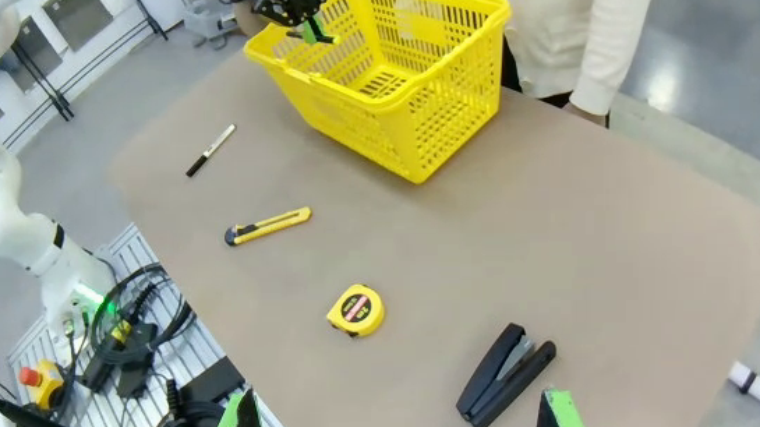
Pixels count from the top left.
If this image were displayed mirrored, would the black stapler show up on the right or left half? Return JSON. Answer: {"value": "left"}
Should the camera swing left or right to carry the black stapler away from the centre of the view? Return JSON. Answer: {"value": "left"}
